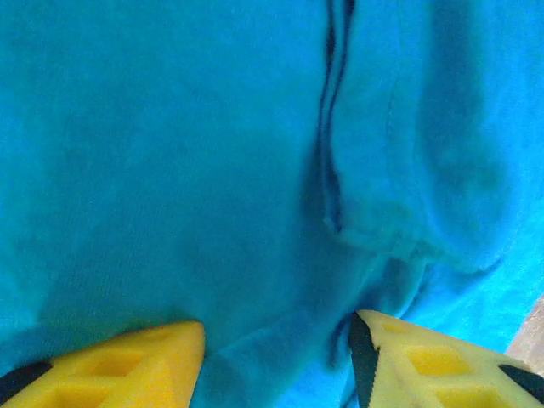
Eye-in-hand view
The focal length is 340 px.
Point (423, 195) is at a depth of 8.8 centimeters.
The teal-blue t-shirt at (170, 170) is at a depth of 6.8 centimeters.
Point (284, 354) is at a depth of 9.2 centimeters.
Point (528, 302) is at a depth of 14.2 centimeters.
Point (313, 159) is at a depth of 8.1 centimeters.
Point (453, 100) is at a depth of 8.5 centimeters.
Comparing how far point (322, 379) and point (189, 278) are from the camera, the nearer is point (189, 278).
